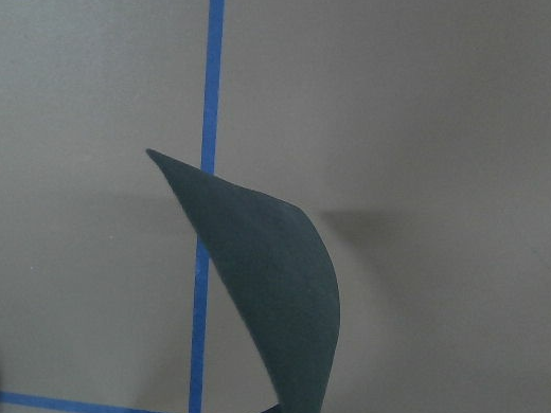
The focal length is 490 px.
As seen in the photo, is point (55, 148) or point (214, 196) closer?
point (214, 196)

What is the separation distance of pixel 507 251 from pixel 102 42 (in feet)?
1.01

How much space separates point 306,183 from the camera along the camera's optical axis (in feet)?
1.10

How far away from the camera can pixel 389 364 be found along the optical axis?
35.3 centimetres

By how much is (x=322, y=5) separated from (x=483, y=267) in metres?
0.20

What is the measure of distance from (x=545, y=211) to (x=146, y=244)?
27.1 cm

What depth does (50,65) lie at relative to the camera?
13.27 inches

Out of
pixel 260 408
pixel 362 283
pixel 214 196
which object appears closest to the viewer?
pixel 214 196

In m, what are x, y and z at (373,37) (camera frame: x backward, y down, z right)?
(-0.315, -0.109, 0.063)

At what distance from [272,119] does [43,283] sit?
215 millimetres

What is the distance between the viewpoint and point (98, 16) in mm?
328

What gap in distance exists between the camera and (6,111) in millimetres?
346

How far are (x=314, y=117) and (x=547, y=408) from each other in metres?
0.26

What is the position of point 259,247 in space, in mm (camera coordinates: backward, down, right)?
(-183, 15, -6)

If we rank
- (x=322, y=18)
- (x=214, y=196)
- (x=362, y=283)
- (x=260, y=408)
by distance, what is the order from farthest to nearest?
(x=260, y=408) → (x=362, y=283) → (x=322, y=18) → (x=214, y=196)

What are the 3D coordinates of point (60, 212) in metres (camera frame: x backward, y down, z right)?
(-0.356, 0.004, -0.159)

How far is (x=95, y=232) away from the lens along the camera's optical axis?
35.6cm

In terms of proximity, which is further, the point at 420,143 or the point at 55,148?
the point at 55,148

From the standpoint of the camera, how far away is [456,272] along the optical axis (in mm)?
337

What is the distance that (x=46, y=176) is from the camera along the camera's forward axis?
35.2 cm

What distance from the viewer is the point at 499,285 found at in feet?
1.10

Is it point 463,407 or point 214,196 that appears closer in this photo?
point 214,196

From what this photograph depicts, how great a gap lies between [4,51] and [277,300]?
292 millimetres
